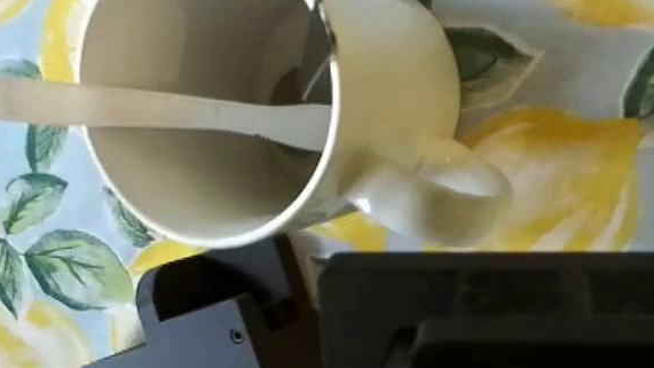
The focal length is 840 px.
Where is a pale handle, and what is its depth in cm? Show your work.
Position in the image: (436, 203)
Endpoints: (370, 158), (498, 222)
Apparent size = sqrt((498 - 370)**2 + (222 - 158)**2) = 143 px
Physical size ~ 4.1 cm
Distance = focal length * physical size / apparent size = 840 * 4.1 / 143 = 24.1 cm
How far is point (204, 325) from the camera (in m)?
0.305
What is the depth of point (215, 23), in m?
0.269
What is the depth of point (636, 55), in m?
0.278
